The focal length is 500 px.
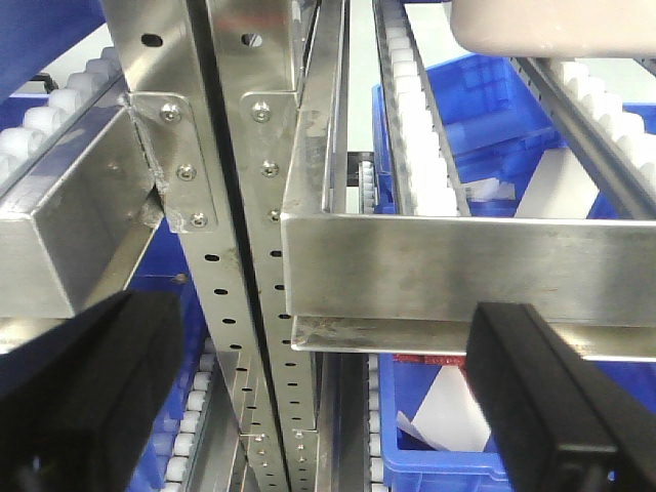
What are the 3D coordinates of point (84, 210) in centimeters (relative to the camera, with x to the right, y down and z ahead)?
(-13.2, -0.7, 28.4)

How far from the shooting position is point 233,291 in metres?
0.478

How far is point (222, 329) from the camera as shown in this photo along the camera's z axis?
529 mm

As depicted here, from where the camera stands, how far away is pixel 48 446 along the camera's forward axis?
7.2 cm

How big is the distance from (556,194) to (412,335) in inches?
28.94

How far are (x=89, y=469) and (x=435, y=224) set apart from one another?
189 millimetres

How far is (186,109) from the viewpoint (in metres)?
0.332

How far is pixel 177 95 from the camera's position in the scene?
32.5 cm

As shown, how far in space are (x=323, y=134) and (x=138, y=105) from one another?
0.127m

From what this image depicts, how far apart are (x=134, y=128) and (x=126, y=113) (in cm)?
1.5

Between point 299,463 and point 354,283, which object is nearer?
point 354,283

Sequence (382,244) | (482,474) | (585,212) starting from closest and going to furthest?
1. (382,244)
2. (482,474)
3. (585,212)

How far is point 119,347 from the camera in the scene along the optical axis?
3.61 inches

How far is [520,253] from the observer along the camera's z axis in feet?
0.801

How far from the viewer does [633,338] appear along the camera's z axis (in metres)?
0.298

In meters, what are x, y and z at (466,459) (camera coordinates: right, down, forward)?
(0.168, 0.273, 0.584)

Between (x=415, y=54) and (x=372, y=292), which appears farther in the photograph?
(x=415, y=54)

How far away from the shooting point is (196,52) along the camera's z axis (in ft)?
0.997

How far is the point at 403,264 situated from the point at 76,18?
417mm

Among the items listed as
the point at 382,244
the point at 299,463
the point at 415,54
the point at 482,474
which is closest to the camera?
the point at 382,244

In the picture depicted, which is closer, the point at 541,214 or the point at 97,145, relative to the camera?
the point at 97,145

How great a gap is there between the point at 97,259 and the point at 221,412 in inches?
22.90

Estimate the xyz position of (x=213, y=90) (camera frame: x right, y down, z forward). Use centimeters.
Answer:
(-7.1, -8.8, 33.7)
